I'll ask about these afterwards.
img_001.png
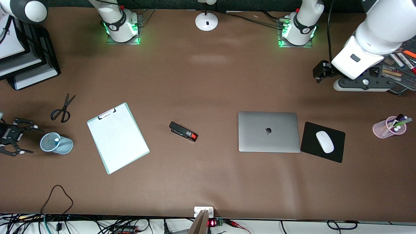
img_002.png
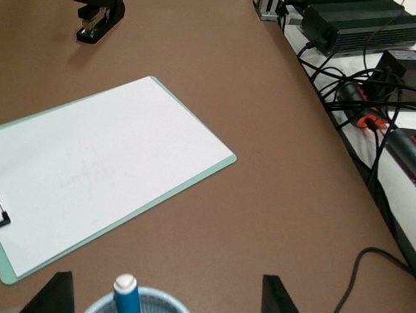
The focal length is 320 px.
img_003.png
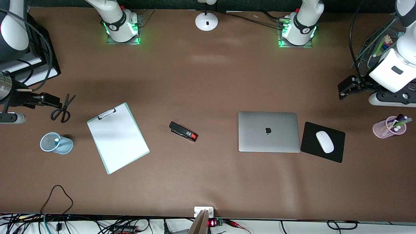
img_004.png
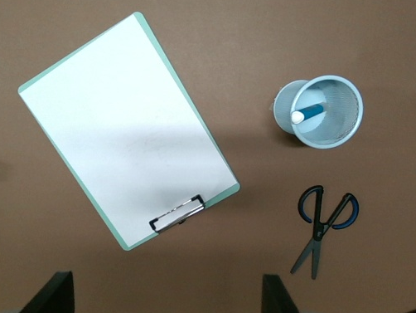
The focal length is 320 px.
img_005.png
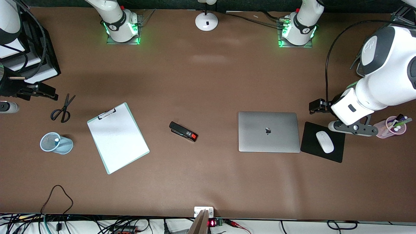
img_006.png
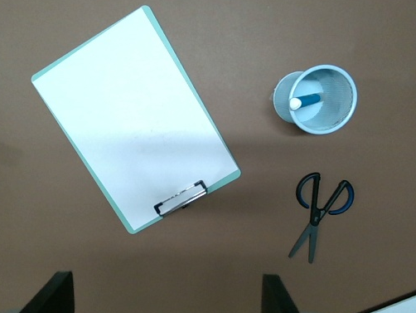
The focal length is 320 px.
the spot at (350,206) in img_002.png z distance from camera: 426 millimetres
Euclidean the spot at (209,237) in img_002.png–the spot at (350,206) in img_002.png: 196 millimetres
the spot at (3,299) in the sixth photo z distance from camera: 572 millimetres
